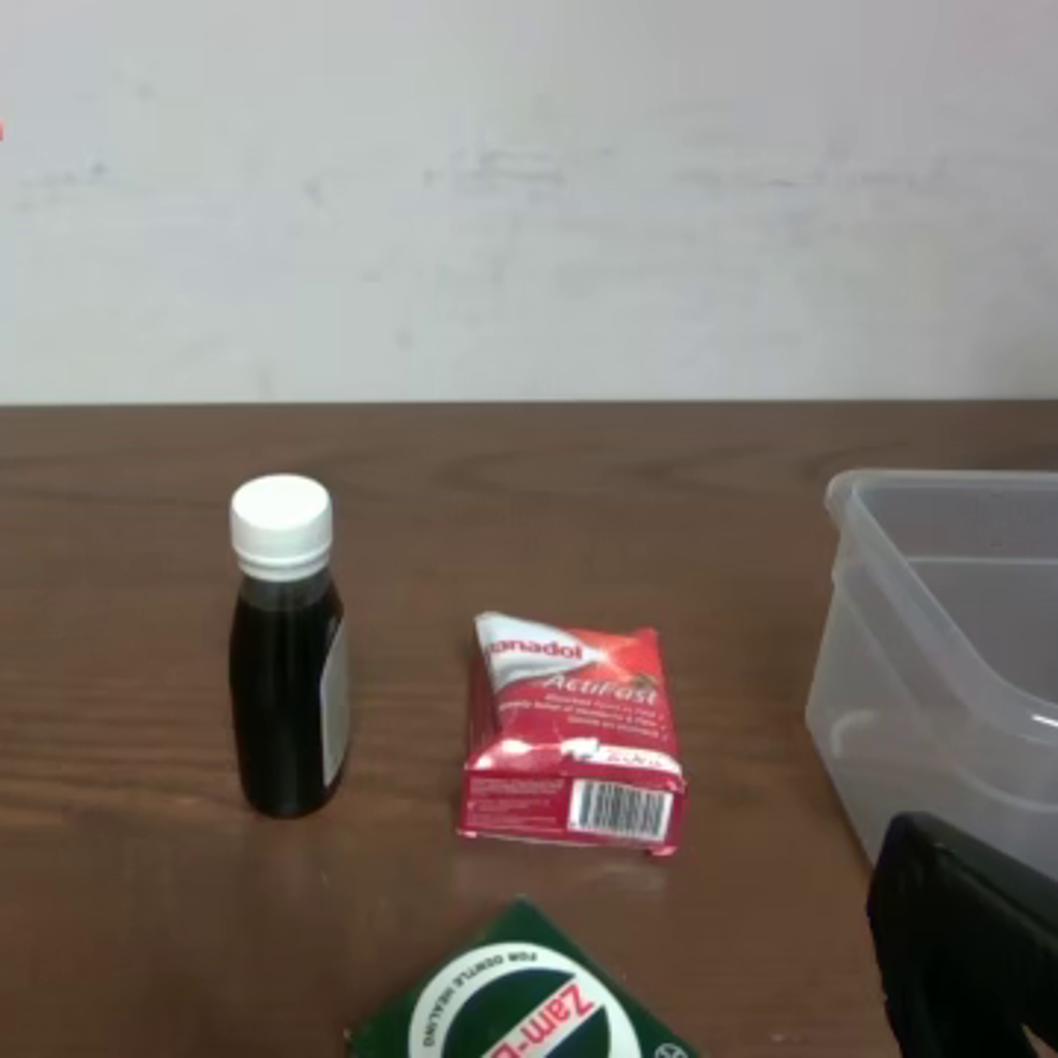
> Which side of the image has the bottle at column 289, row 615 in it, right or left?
left
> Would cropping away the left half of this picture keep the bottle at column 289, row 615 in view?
no
